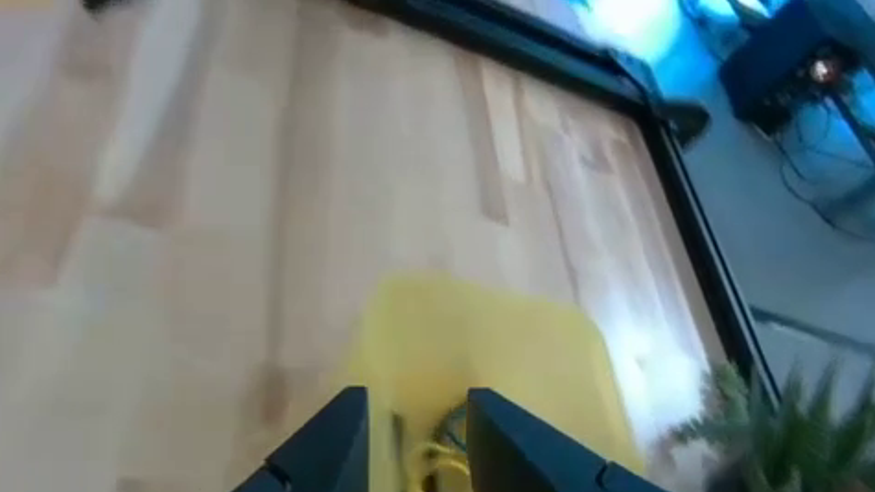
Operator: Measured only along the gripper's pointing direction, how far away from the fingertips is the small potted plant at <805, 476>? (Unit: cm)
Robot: about 13.7 cm
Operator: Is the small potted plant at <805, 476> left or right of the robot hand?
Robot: right
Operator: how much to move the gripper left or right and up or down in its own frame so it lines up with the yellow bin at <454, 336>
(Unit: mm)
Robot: right 30 mm, down 62 mm
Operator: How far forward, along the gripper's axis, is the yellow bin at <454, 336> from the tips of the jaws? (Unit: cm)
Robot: about 19.0 cm
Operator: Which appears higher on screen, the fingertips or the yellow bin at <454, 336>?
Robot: the yellow bin at <454, 336>
